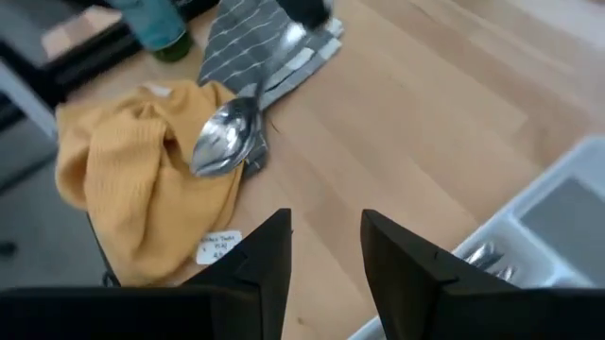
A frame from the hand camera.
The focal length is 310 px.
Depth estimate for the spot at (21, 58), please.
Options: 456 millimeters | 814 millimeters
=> 456 millimeters
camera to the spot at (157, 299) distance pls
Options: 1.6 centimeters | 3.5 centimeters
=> 3.5 centimeters
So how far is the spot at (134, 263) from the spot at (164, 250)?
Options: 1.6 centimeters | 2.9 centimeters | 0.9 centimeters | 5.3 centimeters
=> 2.9 centimeters
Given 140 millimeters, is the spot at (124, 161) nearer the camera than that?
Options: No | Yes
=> No
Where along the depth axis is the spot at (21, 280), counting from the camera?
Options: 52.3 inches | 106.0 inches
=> 52.3 inches
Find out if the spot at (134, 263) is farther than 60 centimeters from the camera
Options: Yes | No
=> No
